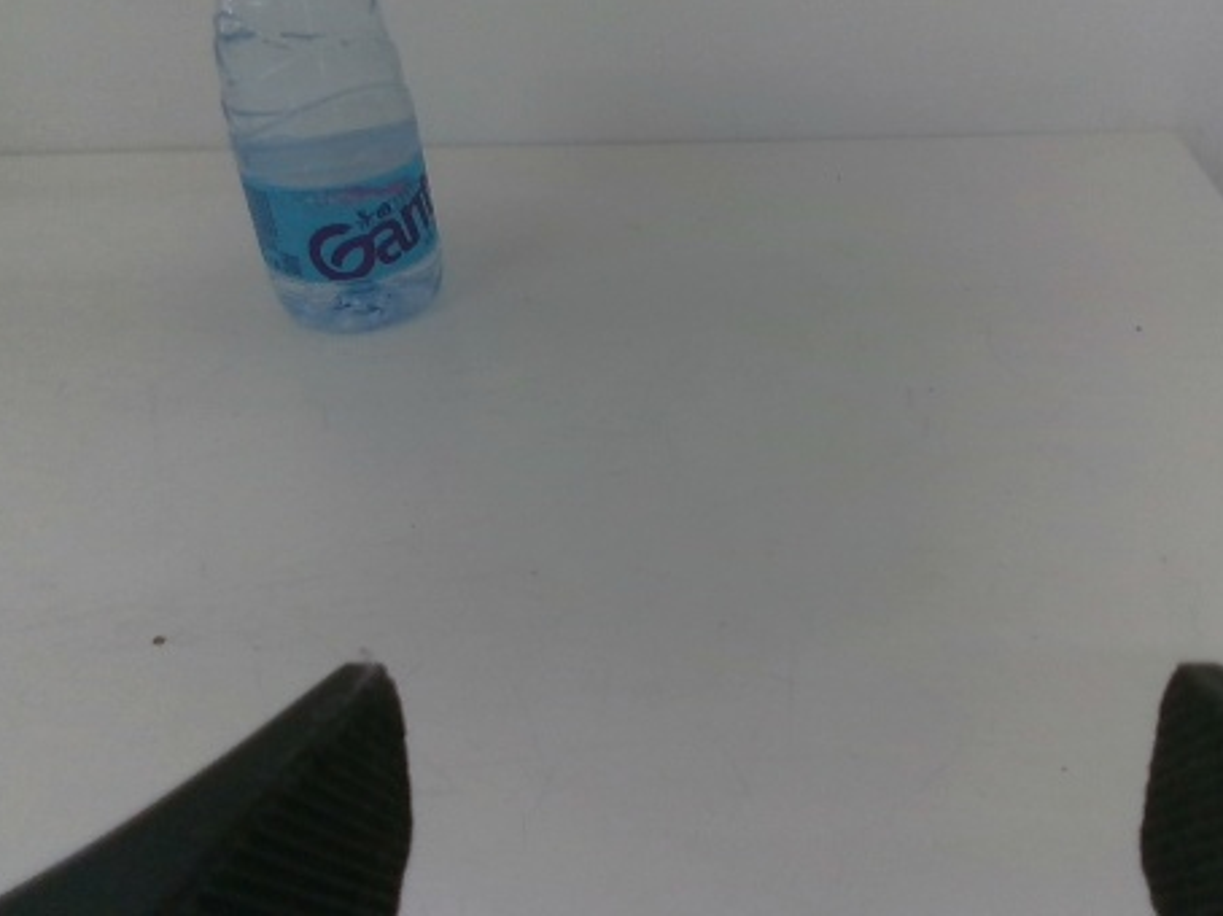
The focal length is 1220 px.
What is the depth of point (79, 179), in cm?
57.5
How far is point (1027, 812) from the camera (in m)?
0.284
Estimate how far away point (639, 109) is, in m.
0.616
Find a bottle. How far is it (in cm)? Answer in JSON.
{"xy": [316, 95], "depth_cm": 42.5}
